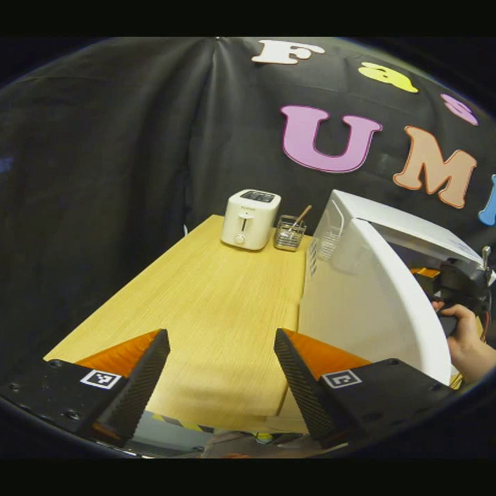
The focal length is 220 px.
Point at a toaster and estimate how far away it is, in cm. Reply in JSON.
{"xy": [251, 219], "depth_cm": 52.4}
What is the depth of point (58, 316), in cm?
41.2
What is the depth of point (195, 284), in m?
0.433
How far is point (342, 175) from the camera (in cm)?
57.7
